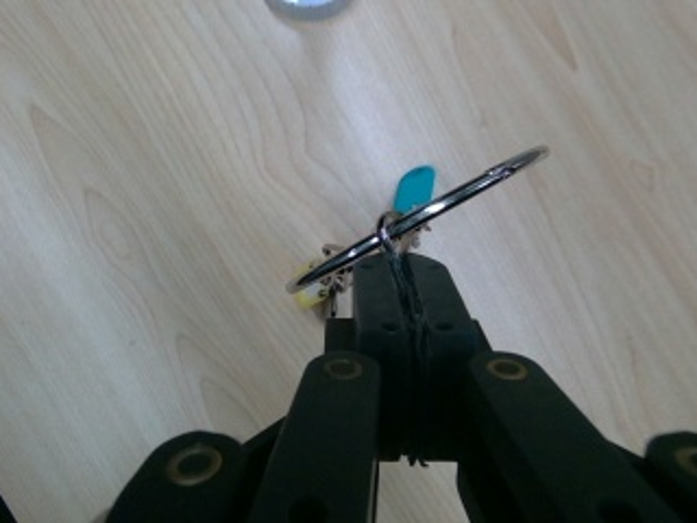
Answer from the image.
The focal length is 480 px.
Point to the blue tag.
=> (414,188)
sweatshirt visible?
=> no
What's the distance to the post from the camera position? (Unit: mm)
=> I don't see a post.
